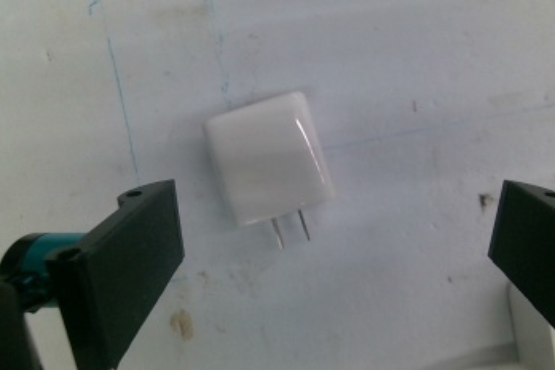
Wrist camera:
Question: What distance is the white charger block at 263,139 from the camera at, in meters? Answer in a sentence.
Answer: The distance from the camera to the white charger block at 263,139 is 0.147 meters.

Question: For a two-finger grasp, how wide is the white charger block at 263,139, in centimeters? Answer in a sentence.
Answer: The white charger block at 263,139 has a width of 4.5 centimeters.

